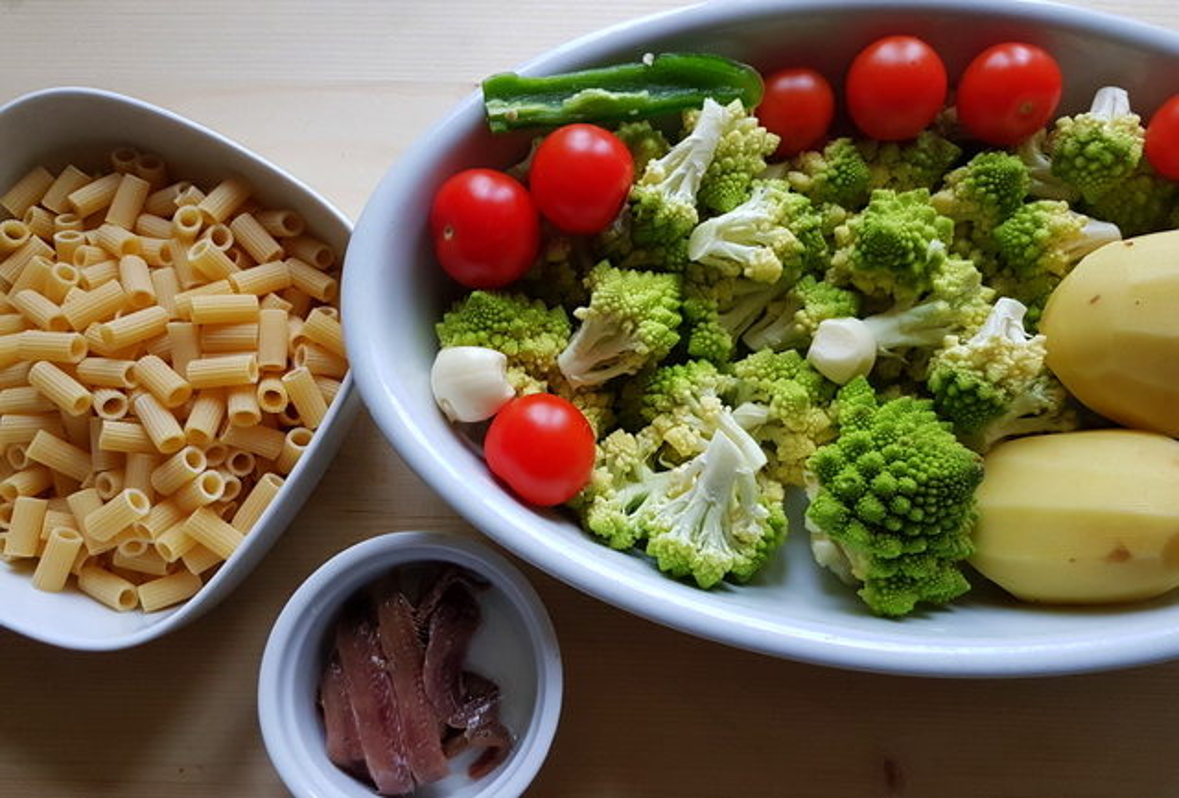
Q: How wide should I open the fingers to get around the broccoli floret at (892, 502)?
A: 4.7 centimetres.
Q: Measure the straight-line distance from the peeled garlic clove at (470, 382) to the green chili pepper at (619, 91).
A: 9.2 centimetres.
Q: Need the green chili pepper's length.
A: 7.7 centimetres.
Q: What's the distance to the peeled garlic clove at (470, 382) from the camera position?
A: 43.0 centimetres.
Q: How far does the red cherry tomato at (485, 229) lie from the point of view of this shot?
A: 43.0 centimetres.
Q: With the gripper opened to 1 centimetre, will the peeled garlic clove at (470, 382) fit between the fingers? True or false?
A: False.
